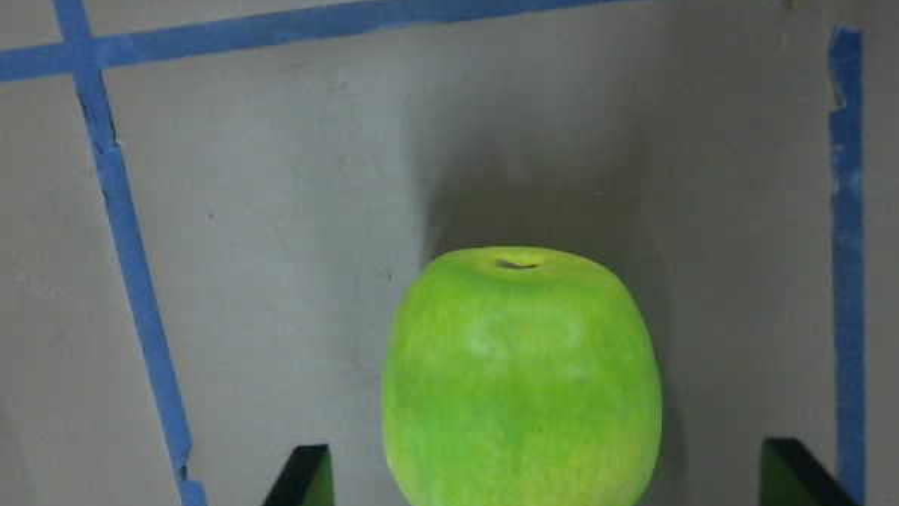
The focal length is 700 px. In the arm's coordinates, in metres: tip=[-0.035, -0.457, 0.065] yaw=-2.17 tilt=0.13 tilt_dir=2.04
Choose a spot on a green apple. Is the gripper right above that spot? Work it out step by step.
Green apple: pixel (522, 390)
Going straight down, the gripper lands at: (541, 432)
Offset right in the image ≈ -0.004 m
Offset up in the image ≈ 0.009 m
Image right, in the arm's axes = (cos(yaw), sin(yaw)) = (cos(-2.17), sin(-2.17)) = (-0.564, -0.826)
Image up, in the arm's axes = (-sin(yaw), cos(yaw)) = (0.826, -0.564)
Move = offset right * image right + offset up * image up = -0.004 * (-0.564, -0.826) + 0.009 * (0.826, -0.564) = (0.010, -0.002) m
New position = tip + move = (-0.035, -0.457) + (0.010, -0.002) = (-0.025, -0.459) m
Length of the move = sqrt(0.010^2 + (-0.002)^2) = 0.010 m
Lined up (within 0.02 m)? 0.010 < 0.02, so yes
